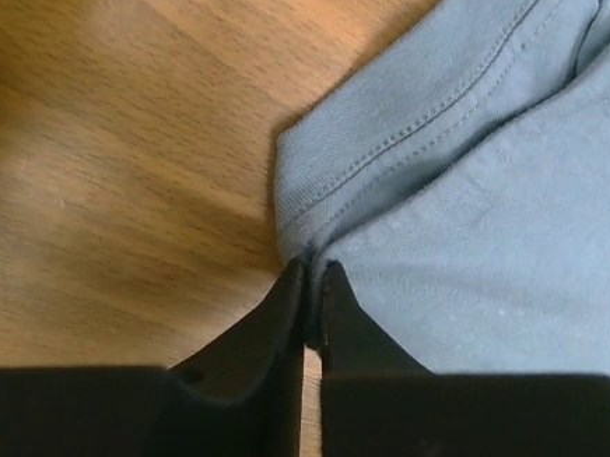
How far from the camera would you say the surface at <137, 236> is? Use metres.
0.146 metres from the camera.
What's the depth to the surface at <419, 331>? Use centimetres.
I'd say 17.2 centimetres.
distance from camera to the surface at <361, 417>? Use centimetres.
3.3 centimetres or so.
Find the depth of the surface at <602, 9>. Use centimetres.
The surface at <602, 9> sits about 15.5 centimetres away.
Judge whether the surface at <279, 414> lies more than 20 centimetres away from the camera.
no
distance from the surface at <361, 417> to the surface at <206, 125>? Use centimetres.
approx 11.9 centimetres
